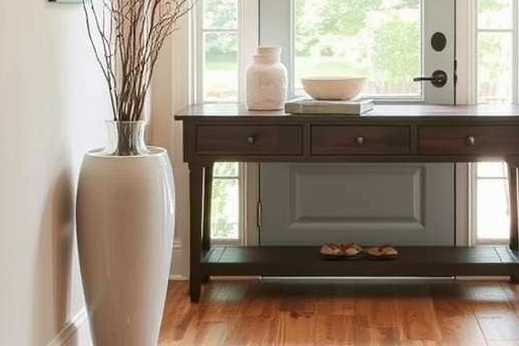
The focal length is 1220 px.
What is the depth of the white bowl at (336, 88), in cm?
510.9
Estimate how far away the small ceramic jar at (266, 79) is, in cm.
514.1
